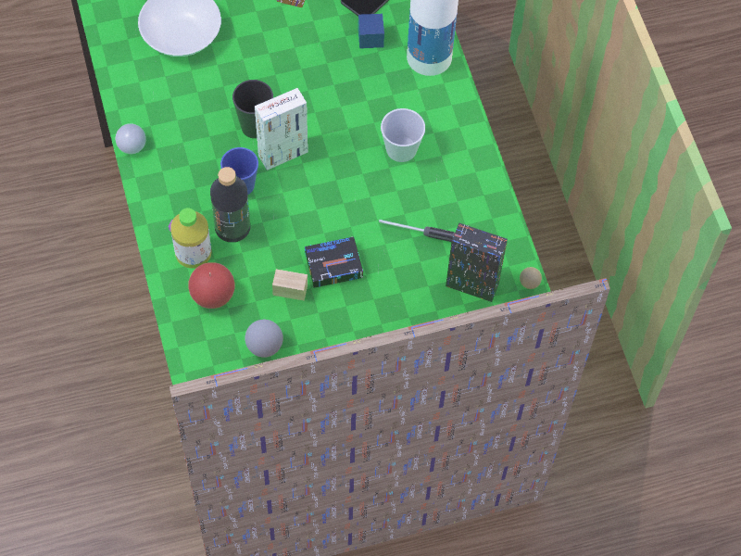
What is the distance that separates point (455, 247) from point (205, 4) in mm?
769

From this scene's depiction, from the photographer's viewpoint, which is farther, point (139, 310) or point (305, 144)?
point (139, 310)

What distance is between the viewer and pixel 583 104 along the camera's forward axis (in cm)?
364.4

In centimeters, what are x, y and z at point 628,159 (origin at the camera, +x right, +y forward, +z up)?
(52.3, 342.5, 23.9)

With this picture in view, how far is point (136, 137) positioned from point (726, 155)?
1564 mm

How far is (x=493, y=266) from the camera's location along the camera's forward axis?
2.933m

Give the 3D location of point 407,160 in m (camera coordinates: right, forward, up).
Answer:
(0.069, 3.180, 0.220)

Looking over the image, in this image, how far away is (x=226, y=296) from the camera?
2990mm

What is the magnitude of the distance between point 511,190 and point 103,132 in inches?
47.24

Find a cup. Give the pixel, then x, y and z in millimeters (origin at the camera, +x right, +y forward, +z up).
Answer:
(246, 102), at (-233, 3179, 330)

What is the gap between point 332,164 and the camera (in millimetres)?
3176

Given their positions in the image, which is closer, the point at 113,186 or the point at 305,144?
the point at 305,144

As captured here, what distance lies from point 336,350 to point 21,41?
1815mm

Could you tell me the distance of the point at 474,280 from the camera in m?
3.003

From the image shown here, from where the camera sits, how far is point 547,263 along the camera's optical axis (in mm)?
3888

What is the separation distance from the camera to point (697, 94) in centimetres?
410.5

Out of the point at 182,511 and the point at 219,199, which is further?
the point at 182,511

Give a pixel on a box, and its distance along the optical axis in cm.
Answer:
(282,129), 306.8 cm

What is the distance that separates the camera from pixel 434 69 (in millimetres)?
3255
